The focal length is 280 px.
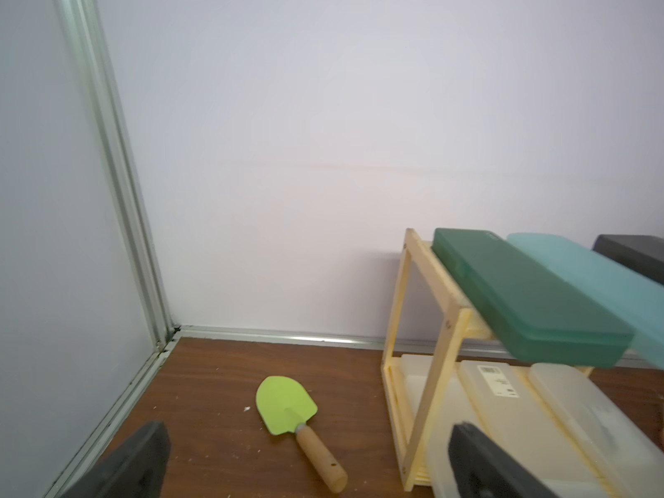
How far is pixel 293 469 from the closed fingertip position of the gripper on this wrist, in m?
0.295

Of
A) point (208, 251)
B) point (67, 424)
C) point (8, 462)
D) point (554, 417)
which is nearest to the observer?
point (8, 462)

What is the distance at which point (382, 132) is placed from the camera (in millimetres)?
419

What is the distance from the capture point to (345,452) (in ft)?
1.111

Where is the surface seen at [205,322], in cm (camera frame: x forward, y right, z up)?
(54.2, -25.8, -14.0)

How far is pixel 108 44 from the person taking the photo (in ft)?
1.226

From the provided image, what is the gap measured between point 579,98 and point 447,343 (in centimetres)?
39.2

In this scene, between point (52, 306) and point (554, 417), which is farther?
point (554, 417)

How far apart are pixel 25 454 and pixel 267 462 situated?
0.889 ft

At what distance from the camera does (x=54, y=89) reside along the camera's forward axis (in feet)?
1.018

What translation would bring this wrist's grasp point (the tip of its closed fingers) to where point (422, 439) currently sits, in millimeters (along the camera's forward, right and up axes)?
(180, 95, -119)

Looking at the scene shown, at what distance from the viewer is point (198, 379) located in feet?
1.363

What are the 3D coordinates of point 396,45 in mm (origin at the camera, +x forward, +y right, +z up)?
(381, 80, 243)

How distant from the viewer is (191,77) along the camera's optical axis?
0.388 m

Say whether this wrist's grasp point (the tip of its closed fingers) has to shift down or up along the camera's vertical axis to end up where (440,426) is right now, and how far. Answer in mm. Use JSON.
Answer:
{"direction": "down", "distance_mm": 138}

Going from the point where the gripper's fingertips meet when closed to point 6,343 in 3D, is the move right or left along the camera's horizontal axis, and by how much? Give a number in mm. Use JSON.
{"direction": "left", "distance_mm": 334}

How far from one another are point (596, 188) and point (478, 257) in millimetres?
334

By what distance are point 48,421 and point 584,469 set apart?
2.001 feet

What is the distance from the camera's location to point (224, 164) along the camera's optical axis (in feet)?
1.421

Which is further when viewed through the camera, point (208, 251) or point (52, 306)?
point (208, 251)

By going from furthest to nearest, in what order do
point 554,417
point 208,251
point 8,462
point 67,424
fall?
1. point 208,251
2. point 554,417
3. point 67,424
4. point 8,462

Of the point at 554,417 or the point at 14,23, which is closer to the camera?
the point at 14,23

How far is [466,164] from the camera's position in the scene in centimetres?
43.9

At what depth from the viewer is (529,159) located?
43.8 centimetres

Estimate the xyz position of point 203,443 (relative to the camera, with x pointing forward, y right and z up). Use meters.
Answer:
(0.330, -0.164, -0.232)

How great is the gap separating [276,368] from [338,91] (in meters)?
0.403

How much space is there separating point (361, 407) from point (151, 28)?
564mm
